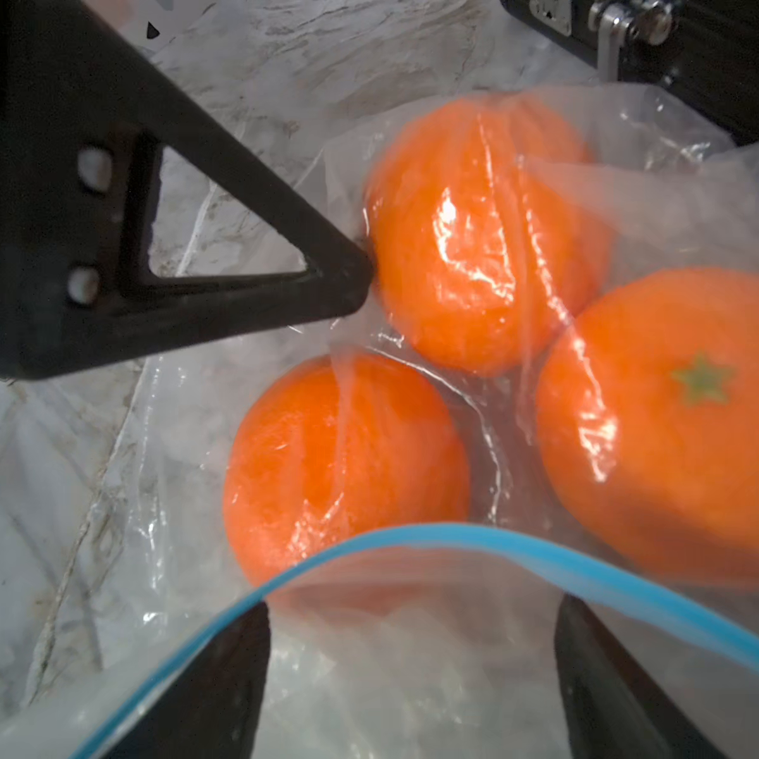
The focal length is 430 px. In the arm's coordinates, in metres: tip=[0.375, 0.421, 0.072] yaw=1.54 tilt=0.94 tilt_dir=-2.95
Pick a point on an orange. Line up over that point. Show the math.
Orange: pixel (491, 254)
Going straight down, the gripper lands at: (456, 613)
Offset right in the image ≈ 0.025 m
Offset up in the image ≈ 0.080 m
Image right, in the arm's axes = (cos(yaw), sin(yaw)) = (cos(1.54), sin(1.54)) = (0.031, 1.000)
Image up, in the arm's axes = (-sin(yaw), cos(yaw)) = (-1.000, 0.031)
Move = offset right × image right + offset up × image up = 0.025 × (0.031, 1.000) + 0.080 × (-1.000, 0.031) = (-0.079, 0.027) m
New position = tip + move = (0.375, 0.421) + (-0.079, 0.027) = (0.296, 0.448) m
Length of the move = √((-0.079)² + 0.027²) = 0.083 m
Lined up before moving (within 0.02 m)? 0.083 ≥ 0.02, so no
